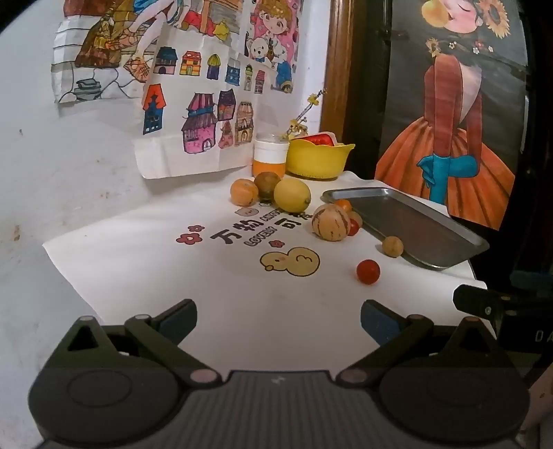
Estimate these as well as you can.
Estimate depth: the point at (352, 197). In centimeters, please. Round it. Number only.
53

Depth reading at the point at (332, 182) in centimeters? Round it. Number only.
65

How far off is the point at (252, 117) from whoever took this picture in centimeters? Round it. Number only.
55

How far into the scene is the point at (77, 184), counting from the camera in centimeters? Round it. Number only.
26

